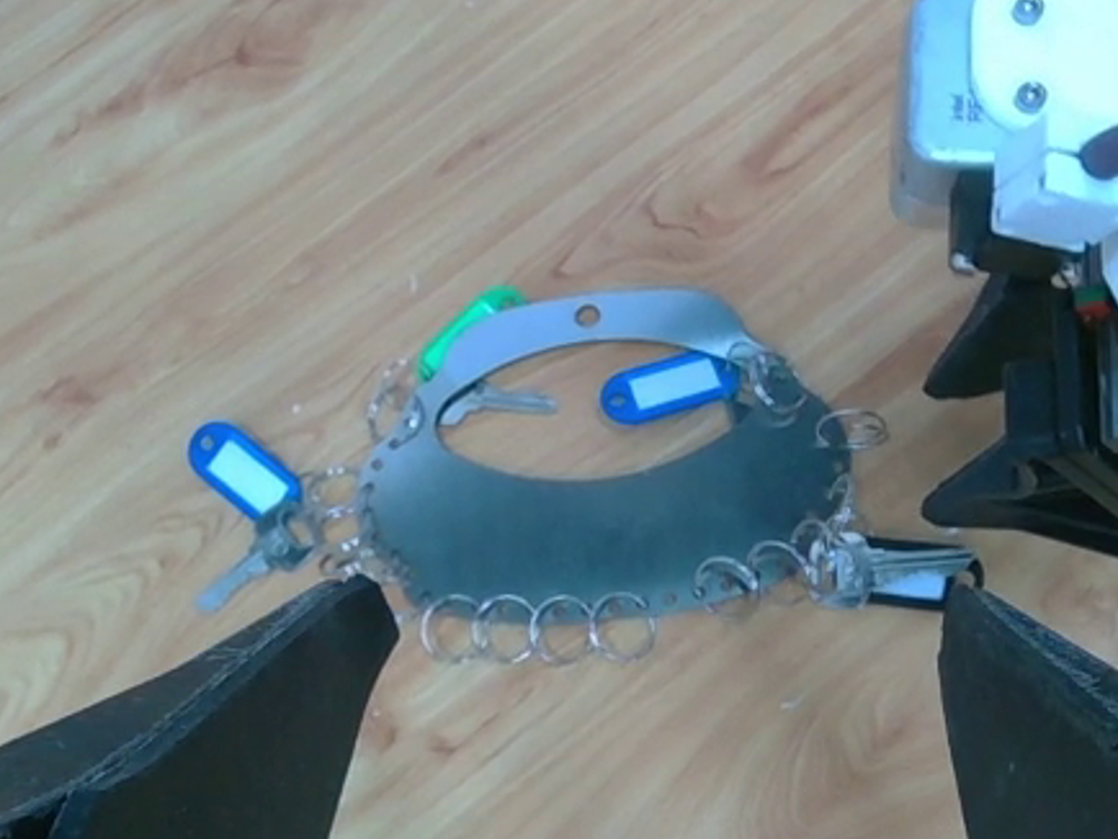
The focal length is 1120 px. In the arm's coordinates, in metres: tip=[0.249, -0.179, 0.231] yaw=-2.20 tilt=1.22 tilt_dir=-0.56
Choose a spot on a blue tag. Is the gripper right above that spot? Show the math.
Blue tag: pixel (233, 464)
Spot straight below the gripper: (785, 746)
Error right in the picture ≈ -0.195 m
Error up in the picture ≈ 0.100 m
Picture right, in the arm's axes = (cos(yaw), sin(yaw)) = (cos(-2.20), sin(-2.20)) = (-0.589, -0.808)
Picture up, in the arm's axes = (-sin(yaw), cos(yaw)) = (0.808, -0.589)
Move = error right * picture right + error up * picture up = -0.195 * (-0.589, -0.808) + 0.100 * (0.808, -0.589) = (0.196, 0.099) m
Goal = tip + move = (0.249, -0.179) + (0.196, 0.099) = (0.445, -0.080) m
Distance to move = sqrt(0.196^2 + 0.099^2) = 0.220 m
Lined up (within 0.02 m)? 0.220 >= 0.02, so no
